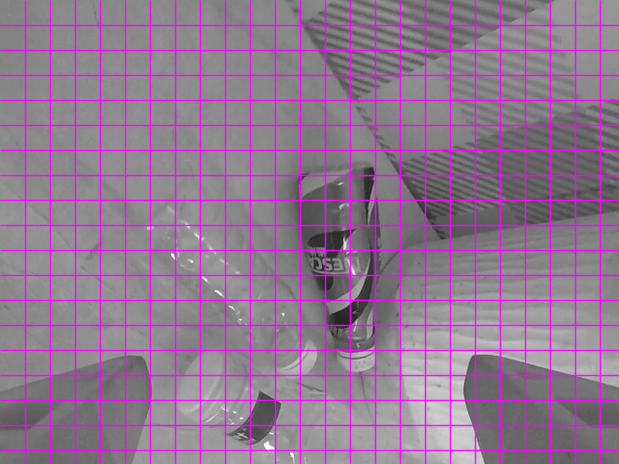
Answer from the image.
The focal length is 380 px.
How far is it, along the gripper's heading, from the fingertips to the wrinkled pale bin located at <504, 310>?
approx. 13.3 centimetres
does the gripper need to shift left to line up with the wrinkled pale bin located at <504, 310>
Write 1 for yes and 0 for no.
0
